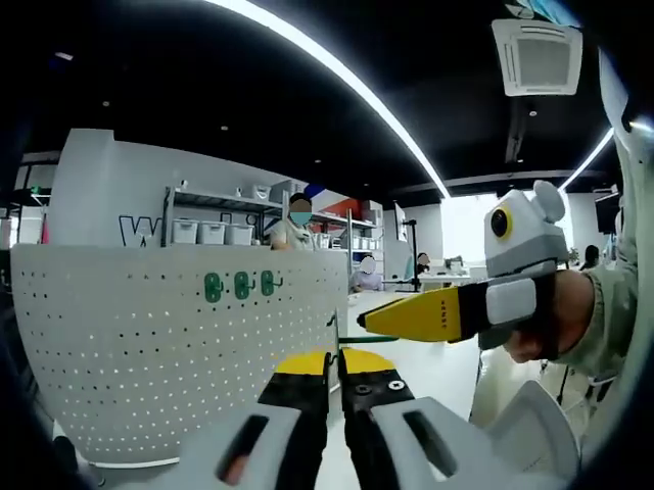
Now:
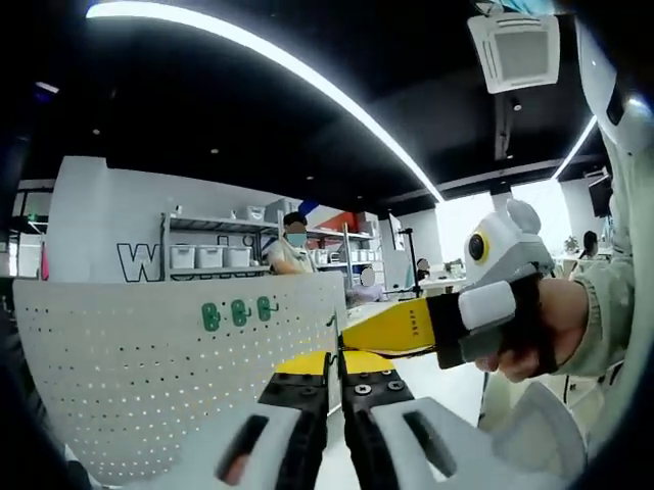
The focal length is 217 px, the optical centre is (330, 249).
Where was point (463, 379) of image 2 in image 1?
[458, 375]
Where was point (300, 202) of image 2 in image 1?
[306, 185]
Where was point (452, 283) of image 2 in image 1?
[450, 279]
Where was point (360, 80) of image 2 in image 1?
[377, 68]
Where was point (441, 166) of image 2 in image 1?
[451, 163]
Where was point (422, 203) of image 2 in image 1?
[428, 197]
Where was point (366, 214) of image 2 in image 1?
[371, 203]
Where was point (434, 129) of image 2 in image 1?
[447, 124]
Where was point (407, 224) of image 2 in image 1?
[411, 216]
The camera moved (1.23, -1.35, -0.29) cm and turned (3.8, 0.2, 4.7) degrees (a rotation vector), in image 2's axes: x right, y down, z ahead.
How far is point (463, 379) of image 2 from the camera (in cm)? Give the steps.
Match in image 1: (458, 375)
Lens distortion: too large to triangulate
Depth by eye: about 46.1 cm
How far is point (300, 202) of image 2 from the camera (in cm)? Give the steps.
Match in image 1: (306, 185)
Lens distortion: small
Corrected for the turn = (306, 185) rotated by (-3.8, -0.2, -4.7) degrees = (301, 202)
Disparity in x = 301 - 300 = 1 px, too small to triangulate
Depth by eye: about 417.2 cm
